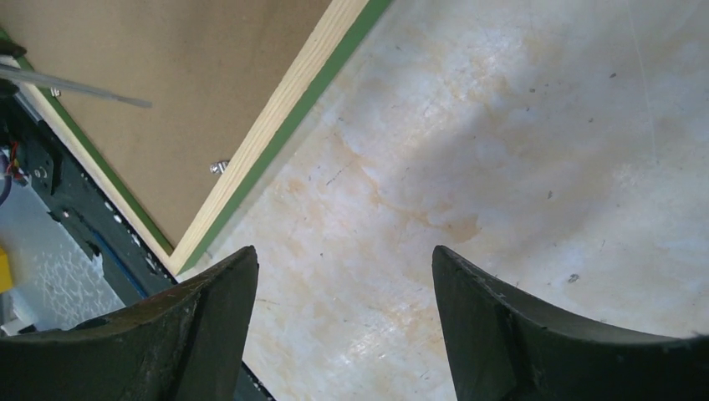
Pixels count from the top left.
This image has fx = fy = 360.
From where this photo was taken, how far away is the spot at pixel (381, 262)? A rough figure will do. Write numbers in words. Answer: Twenty-three centimetres.
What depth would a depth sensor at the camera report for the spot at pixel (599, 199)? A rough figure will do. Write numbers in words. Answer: Sixteen centimetres.
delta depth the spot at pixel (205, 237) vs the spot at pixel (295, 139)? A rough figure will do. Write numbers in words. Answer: Six centimetres.
